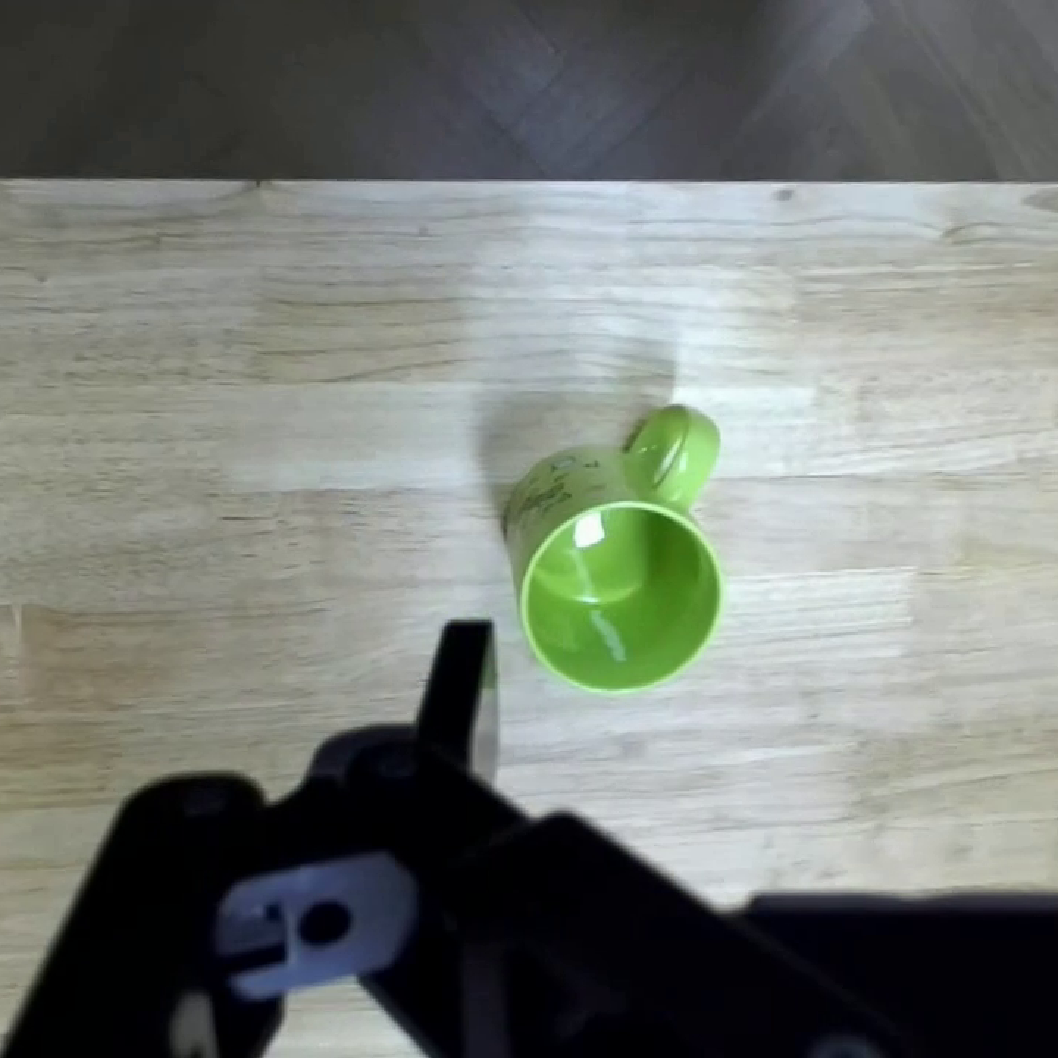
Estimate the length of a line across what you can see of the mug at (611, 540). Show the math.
Actual span ~ 11.1 cm
Opposite edges: (610, 448), (615, 692)
Apparent span = sqrt((615 - 610)**2 + (692 - 448)**2) = 244 px
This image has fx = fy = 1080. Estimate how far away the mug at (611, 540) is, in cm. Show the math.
Distance = focal length * actual span / apparent span = 1080 * 11.1 / 244 = 49.1 cm
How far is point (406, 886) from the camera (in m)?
0.11
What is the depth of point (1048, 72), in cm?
115.2
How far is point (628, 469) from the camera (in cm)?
47.8
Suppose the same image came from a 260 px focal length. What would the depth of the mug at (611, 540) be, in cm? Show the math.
Distance = focal length * actual span / apparent span = 260 * 11.1 / 244 = 11.8 cm
